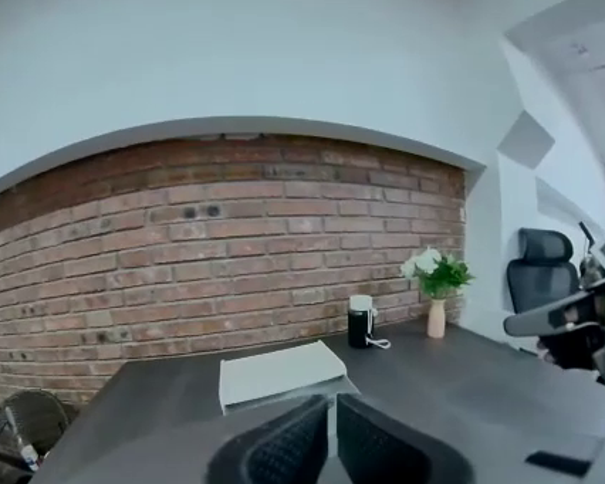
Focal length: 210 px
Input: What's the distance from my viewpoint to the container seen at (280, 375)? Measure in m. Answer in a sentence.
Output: In camera coordinates, the container seen at (280, 375) has a depth of 0.371 m.
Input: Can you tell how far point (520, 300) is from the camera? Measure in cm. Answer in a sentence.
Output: In this image, the depth of point (520, 300) is roughly 57.5 cm.
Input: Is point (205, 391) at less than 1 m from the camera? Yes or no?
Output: yes
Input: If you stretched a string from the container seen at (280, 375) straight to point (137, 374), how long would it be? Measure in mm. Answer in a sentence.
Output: Point (137, 374) lies at a distance from the container seen at (280, 375) of about 475 mm.
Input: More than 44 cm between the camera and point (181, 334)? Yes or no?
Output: yes
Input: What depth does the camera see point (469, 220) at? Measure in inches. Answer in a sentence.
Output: From the viewpoint of this photo, point (469, 220) is 33.1 in away.
